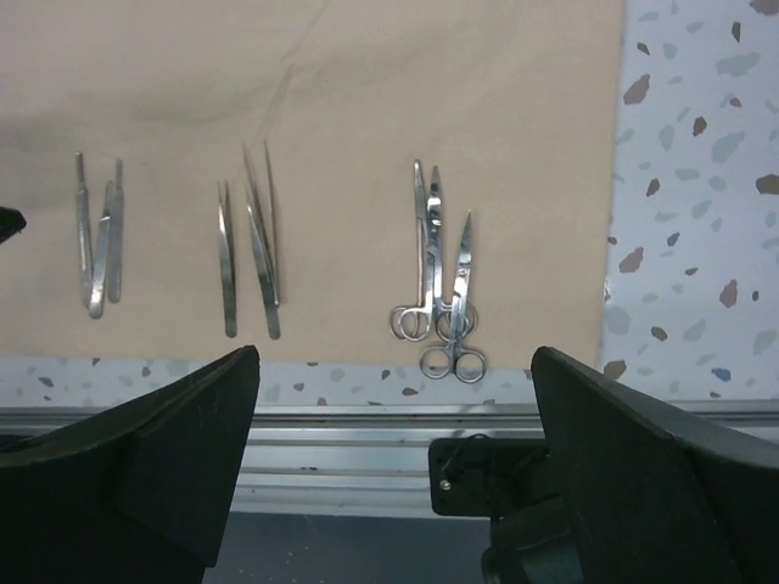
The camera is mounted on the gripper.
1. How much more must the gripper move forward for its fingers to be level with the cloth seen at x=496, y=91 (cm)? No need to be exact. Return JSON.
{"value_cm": 25}
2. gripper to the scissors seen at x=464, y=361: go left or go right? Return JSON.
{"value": "right"}
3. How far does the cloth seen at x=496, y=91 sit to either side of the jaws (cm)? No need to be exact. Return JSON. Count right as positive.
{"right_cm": 7}
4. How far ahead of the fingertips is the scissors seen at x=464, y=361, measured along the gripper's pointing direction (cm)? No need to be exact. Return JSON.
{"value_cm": 13}
